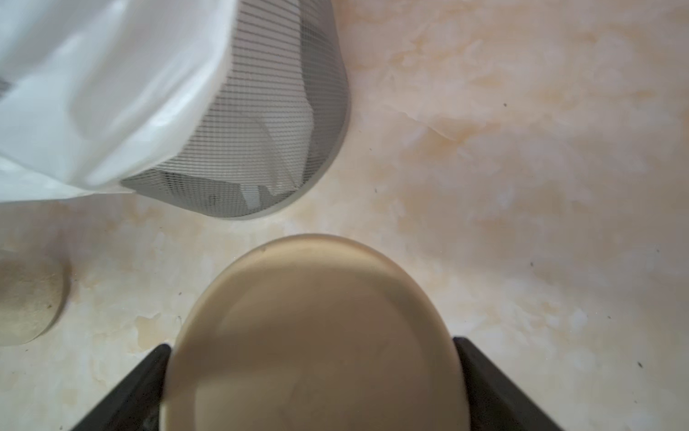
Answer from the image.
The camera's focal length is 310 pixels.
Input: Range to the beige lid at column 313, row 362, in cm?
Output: About 8.4 centimeters from the camera.
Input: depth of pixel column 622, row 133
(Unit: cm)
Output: Looks like 24.6 centimeters.
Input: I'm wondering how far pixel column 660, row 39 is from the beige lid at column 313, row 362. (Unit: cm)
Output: I'd say 34.9 centimeters.
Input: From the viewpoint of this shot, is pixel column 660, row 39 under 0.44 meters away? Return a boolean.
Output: True
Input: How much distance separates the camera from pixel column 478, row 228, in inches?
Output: 9.8 inches, roughly.
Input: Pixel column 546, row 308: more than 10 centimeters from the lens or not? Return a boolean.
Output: True
